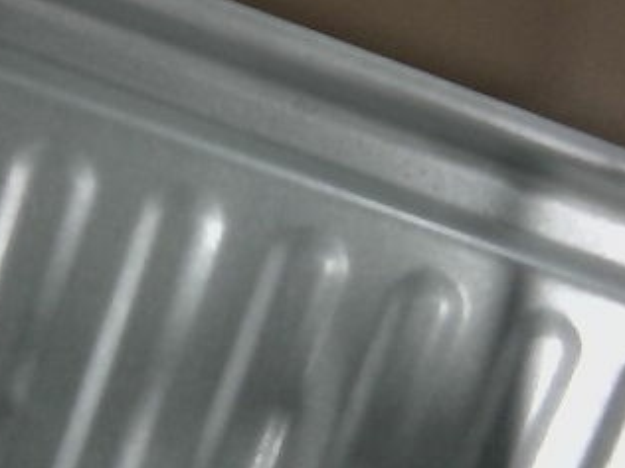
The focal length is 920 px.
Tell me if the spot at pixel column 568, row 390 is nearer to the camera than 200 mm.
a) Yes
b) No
a
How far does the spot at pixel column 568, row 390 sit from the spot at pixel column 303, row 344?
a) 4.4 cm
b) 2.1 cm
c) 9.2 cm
a
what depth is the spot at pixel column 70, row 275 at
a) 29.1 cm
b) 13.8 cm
b
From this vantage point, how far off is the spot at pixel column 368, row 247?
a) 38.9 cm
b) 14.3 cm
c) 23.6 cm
b
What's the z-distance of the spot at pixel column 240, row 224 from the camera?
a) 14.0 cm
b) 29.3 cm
a
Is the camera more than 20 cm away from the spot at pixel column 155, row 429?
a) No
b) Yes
a
